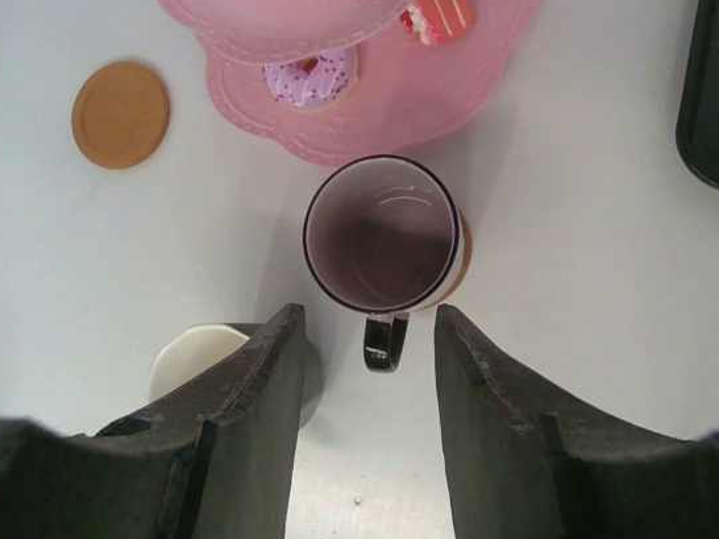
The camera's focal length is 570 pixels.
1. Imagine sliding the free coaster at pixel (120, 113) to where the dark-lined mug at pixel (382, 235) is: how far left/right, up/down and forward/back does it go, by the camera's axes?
Right: 215 millimetres, down: 101 millimetres, back: 63 millimetres.
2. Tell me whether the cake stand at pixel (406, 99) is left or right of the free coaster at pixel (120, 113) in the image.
Right.
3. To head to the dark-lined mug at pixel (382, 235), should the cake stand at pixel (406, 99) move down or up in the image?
Down.
